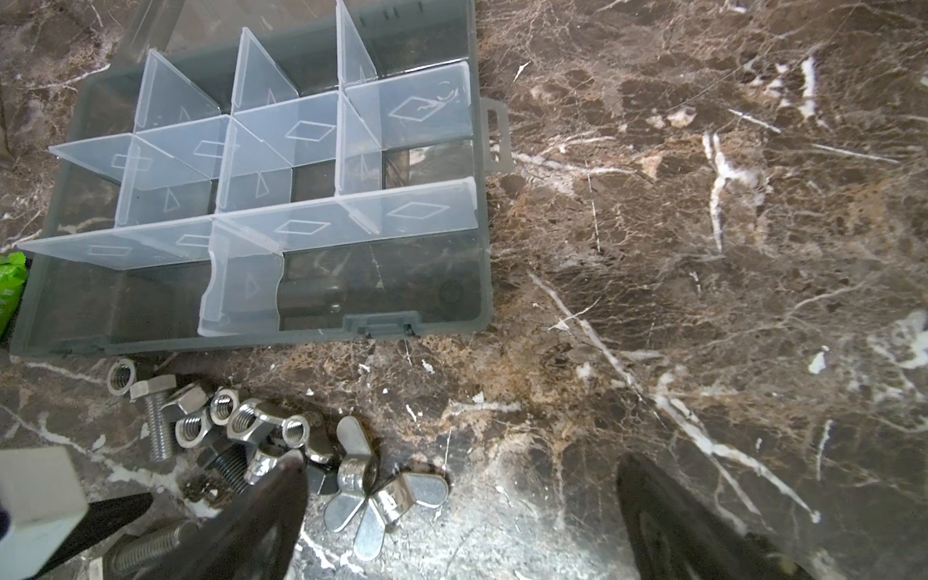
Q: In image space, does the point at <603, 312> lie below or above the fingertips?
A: above
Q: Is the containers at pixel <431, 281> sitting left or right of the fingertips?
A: left
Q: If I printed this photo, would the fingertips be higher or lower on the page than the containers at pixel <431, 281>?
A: lower
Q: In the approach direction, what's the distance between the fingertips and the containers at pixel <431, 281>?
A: 0.129m
